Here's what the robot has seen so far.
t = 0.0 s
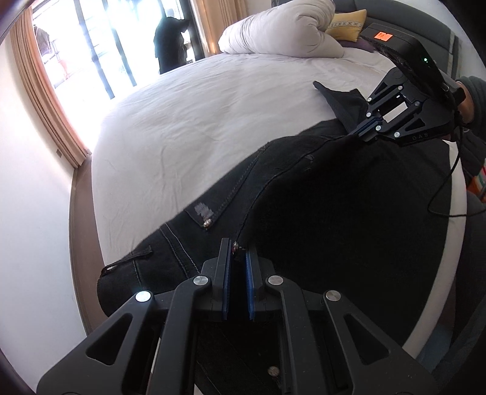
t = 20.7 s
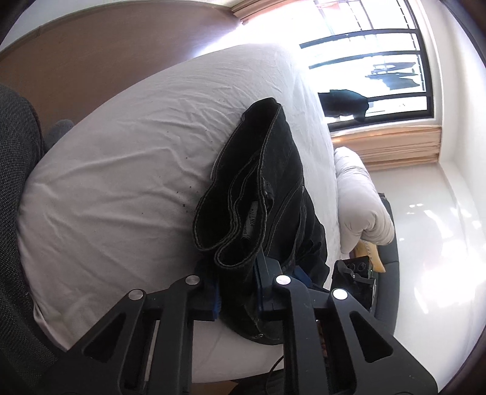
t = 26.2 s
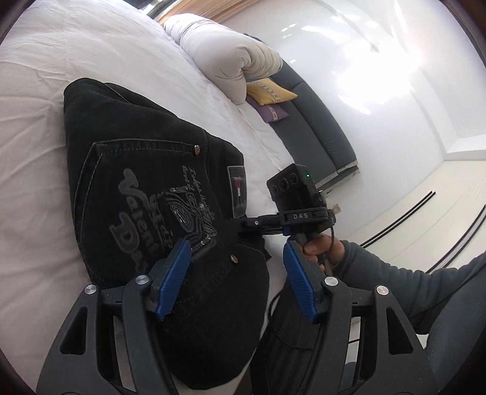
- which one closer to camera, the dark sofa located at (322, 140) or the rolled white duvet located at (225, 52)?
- The rolled white duvet, it seems.
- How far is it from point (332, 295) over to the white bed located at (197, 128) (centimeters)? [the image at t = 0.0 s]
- About 40.4 cm, straight-line.
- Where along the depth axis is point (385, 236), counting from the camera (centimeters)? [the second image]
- I'd say 121.0 cm.
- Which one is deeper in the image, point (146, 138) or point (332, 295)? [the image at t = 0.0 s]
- Point (146, 138) is more distant.
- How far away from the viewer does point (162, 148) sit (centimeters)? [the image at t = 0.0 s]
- Its depth is about 35.8 cm.
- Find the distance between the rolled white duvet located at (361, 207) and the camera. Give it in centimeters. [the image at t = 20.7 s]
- Around 113.1 cm.
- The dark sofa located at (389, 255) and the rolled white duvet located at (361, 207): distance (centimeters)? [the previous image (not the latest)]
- 109.1 cm or so.
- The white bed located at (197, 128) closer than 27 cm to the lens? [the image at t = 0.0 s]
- Nope
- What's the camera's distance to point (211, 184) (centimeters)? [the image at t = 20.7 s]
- Roughly 16.9 cm.
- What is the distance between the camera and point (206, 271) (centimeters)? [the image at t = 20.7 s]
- Depth: 9.8 cm.
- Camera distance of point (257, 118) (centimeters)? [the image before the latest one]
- The depth is 20.6 cm.
